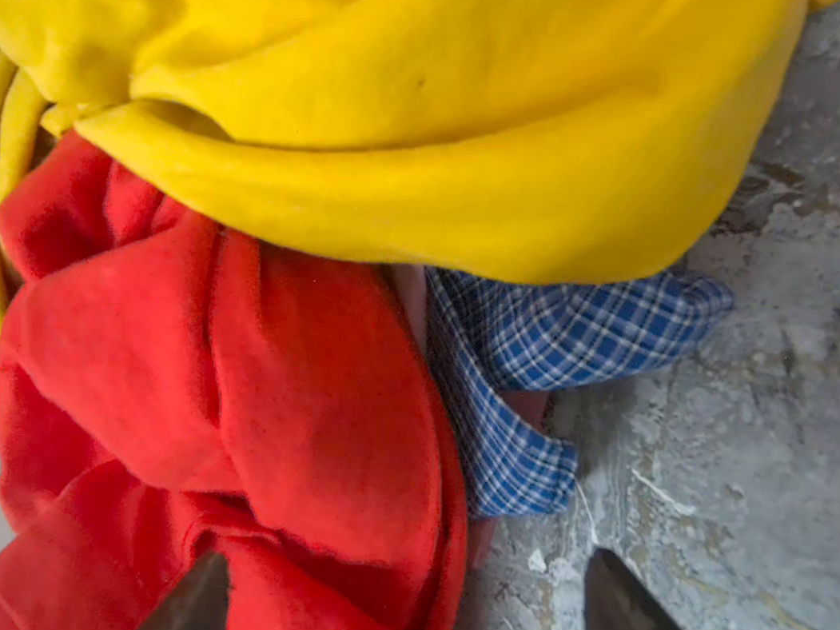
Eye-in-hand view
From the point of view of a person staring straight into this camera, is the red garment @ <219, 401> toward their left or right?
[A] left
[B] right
B
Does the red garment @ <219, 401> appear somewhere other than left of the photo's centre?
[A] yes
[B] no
B
